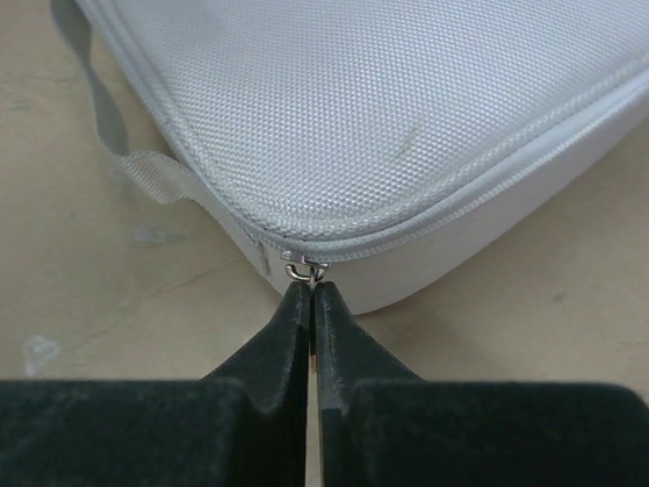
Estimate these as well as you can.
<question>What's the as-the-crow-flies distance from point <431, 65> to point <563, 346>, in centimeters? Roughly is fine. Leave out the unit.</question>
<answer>14</answer>
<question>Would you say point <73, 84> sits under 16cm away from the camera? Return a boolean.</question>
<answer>False</answer>
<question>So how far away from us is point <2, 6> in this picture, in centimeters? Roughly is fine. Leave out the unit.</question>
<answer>29</answer>
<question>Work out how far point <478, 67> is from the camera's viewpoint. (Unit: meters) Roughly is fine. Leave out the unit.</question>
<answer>0.15</answer>
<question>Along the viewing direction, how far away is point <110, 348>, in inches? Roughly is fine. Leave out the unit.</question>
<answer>9</answer>
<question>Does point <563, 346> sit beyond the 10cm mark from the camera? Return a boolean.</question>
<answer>True</answer>
